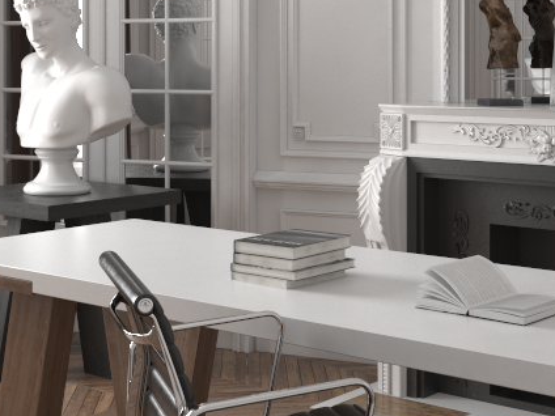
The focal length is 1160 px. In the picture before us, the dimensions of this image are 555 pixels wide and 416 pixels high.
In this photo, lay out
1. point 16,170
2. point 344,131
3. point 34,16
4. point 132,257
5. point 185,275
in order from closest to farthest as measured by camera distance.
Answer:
point 185,275 < point 132,257 < point 34,16 < point 344,131 < point 16,170

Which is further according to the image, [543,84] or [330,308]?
[543,84]

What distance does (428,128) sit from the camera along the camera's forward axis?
14.7ft

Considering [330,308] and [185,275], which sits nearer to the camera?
[330,308]

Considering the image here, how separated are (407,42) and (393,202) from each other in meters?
0.81

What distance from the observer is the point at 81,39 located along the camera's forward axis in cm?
553

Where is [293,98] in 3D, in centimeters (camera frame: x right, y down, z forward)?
(7, -49, 517)

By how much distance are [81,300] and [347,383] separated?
118 cm

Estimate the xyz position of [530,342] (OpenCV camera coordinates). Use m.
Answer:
(0.51, 0.27, 2.38)

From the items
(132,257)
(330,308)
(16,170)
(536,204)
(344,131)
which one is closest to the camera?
(330,308)

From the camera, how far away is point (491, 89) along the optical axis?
15.4 ft

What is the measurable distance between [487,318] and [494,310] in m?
0.02

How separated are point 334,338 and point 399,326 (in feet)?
0.46

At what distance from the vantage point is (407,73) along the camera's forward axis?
4.96 metres

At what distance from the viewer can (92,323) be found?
4.93m

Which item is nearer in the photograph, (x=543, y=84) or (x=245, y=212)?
(x=543, y=84)

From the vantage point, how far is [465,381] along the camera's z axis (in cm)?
463

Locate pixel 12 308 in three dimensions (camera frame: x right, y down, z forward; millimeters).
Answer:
(-755, 282, 3343)

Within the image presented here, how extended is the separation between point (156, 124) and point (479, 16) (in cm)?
162

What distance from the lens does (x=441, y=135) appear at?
4447 millimetres

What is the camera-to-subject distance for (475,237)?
4532 millimetres

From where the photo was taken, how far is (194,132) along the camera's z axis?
534 centimetres

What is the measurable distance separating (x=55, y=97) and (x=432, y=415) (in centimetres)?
198
